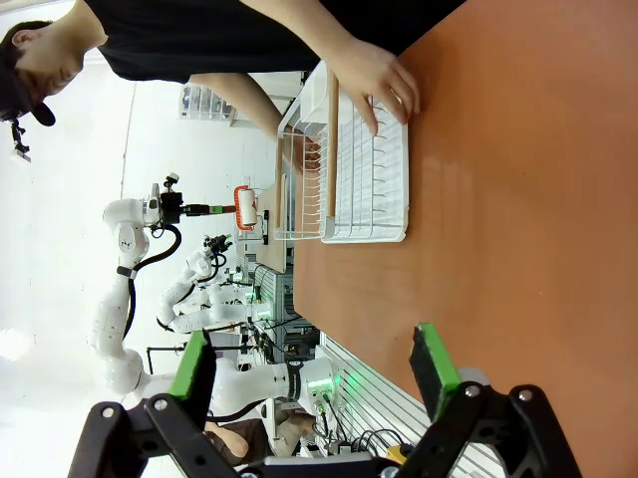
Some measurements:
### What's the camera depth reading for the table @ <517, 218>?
37.4 cm.

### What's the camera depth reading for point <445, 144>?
51.4 cm.

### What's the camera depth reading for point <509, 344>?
37.4 cm.

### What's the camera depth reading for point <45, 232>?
259.4 cm.

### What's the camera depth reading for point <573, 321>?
28.9 cm.

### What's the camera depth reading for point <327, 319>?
105.1 cm.

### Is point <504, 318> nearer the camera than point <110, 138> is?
Yes.

